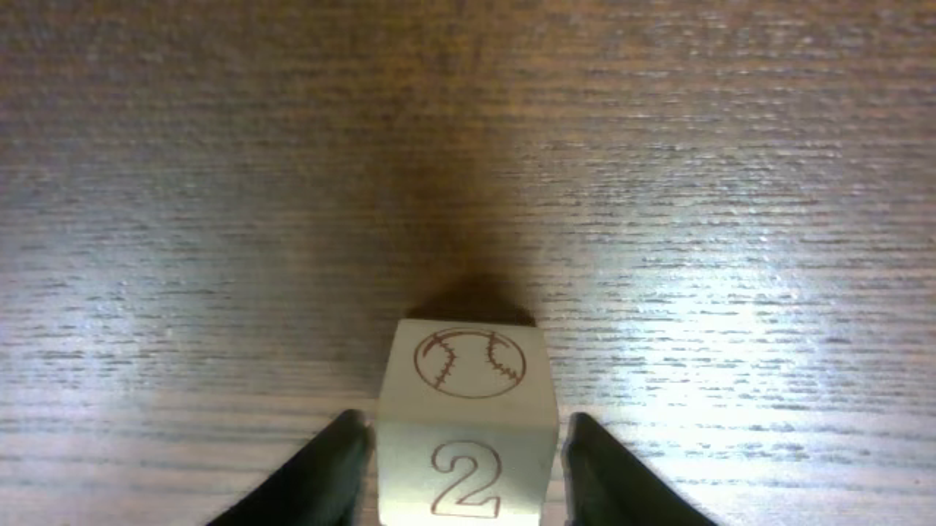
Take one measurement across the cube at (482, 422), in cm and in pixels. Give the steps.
Actual size ≈ 2.9 cm
Endpoints: (376, 422), (556, 422)
Size in pixels = 556 − 376 = 180 px
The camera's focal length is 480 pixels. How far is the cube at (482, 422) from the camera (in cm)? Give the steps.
Distance = focal length × actual size / size in pixels = 480 × 2.9 / 180 = 7.7 cm
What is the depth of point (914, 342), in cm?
10.3
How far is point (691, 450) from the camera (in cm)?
12.0
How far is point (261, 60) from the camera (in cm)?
8.0
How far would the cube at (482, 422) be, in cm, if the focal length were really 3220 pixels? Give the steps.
Distance = focal length × actual size / size in pixels = 3220 × 2.9 / 180 = 51.9 cm
